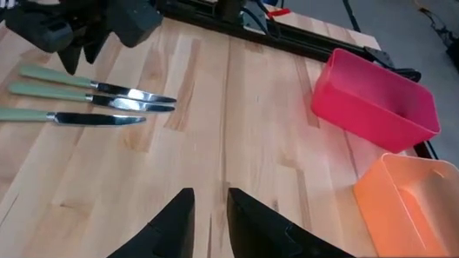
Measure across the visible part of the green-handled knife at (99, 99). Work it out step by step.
True span ≈ 21.8 cm
Opposite edges: (9, 86), (172, 111)
Span in pixels = sqrt((172 - 9)^2 + (111 - 86)^2) = 165 px
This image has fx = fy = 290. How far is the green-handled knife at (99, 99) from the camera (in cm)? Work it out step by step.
Distance = focal length * true span / span in pixels = 290 * 21.8 / 165 = 38.3 cm
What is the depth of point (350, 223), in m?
0.373
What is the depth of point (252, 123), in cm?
43.9
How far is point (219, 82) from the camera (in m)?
0.480
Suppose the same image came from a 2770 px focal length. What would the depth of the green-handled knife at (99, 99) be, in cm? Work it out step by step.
Distance = focal length * true span / span in pixels = 2770 * 21.8 / 165 = 366.0 cm
